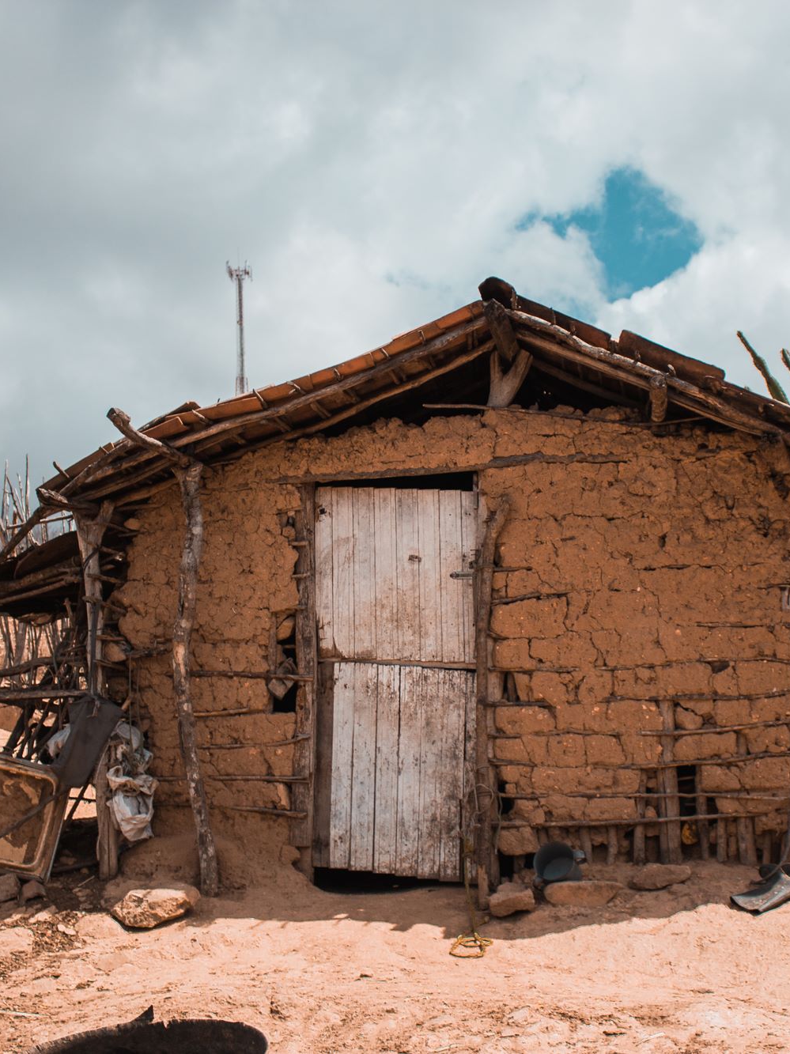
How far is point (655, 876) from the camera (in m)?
5.848
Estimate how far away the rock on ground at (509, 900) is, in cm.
566.4
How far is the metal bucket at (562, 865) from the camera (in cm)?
599.2
